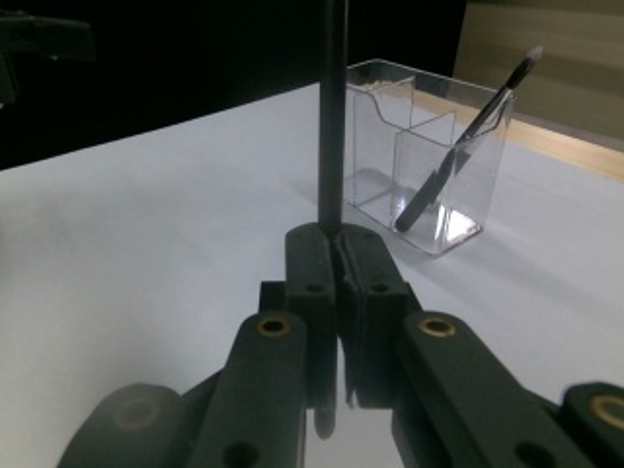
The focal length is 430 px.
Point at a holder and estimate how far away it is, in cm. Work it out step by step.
Location: (414, 108)
Opposite edges: (396, 233), (433, 74)
Span in pixels = √((433 - 396)² + (233 - 74)²) = 163 px
Actual span ≈ 11.7 cm
Depth = focal length · actual span / span in pixels = 430 · 11.7 / 163 = 30.9 cm
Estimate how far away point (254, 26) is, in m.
0.920
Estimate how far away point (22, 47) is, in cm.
27.8
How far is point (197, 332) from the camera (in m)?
0.257
